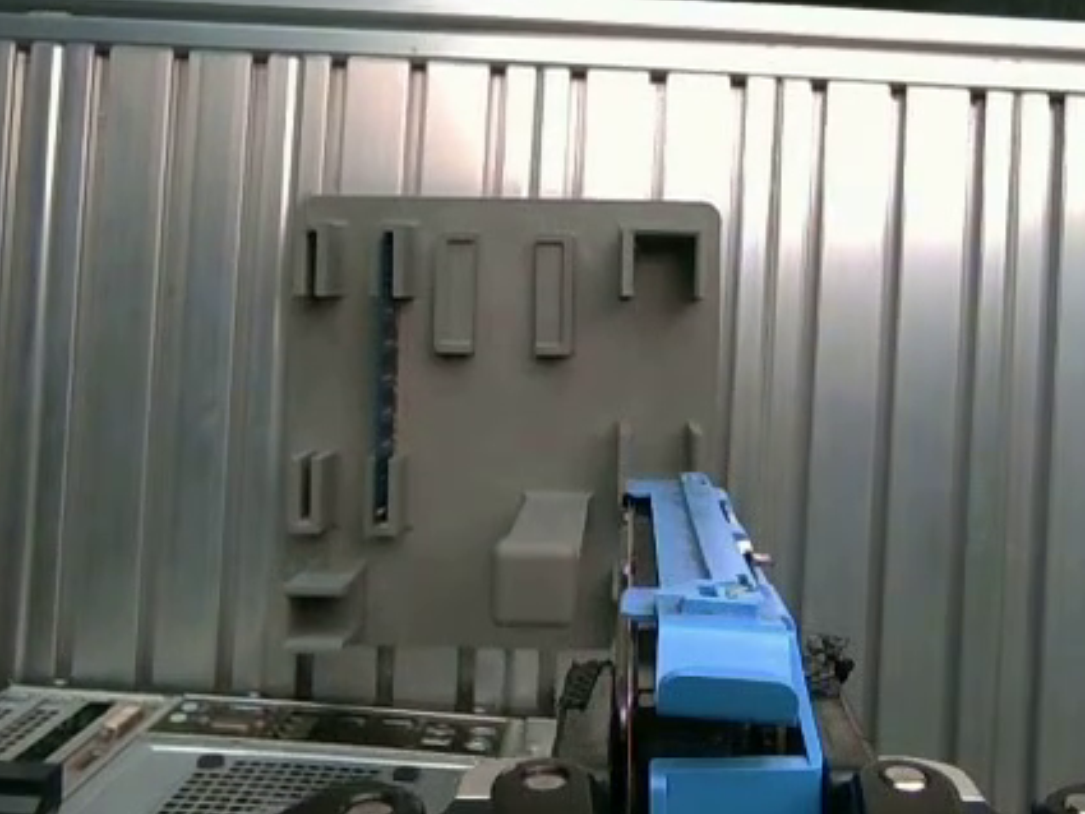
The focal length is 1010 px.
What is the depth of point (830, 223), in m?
0.497
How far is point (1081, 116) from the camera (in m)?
0.498
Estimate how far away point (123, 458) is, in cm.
49.2
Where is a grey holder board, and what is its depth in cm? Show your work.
Location: (550, 355)
Edges: (287, 423), (716, 423)
Span in pixels = 716 − 287 = 429 px
True span ≈ 20.6 cm
Depth = focal length × true span ÷ span in pixels = 1010 × 20.6 ÷ 429 = 48.5 cm
